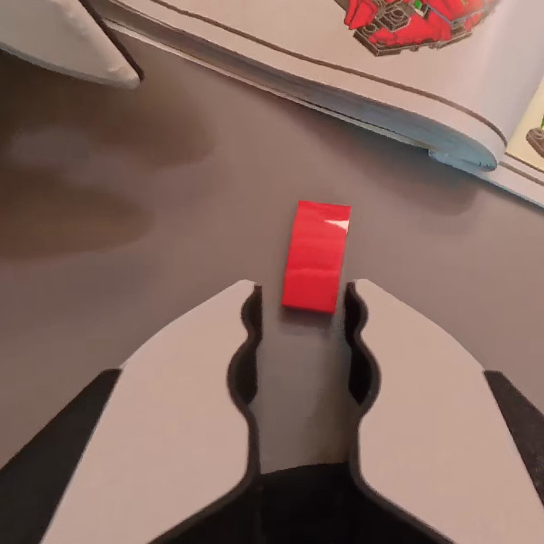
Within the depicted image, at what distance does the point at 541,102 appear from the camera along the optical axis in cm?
14.2

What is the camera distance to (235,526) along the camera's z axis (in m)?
0.067

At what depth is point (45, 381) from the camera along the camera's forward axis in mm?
159

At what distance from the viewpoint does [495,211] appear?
14.2cm

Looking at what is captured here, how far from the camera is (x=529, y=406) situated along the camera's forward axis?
81 millimetres

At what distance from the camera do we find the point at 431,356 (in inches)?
3.71

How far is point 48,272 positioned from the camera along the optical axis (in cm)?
16.4
